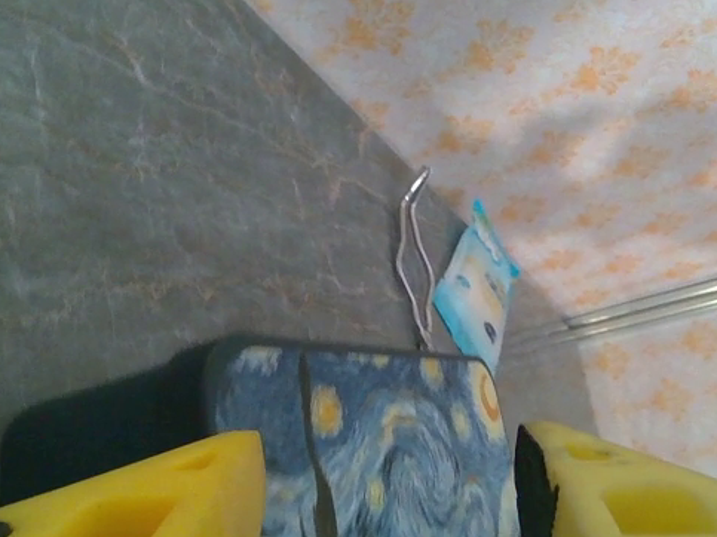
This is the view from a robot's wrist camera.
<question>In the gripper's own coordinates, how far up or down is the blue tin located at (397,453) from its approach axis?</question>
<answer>down 58 mm</answer>
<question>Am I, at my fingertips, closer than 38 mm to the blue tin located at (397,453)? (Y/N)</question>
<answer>N</answer>
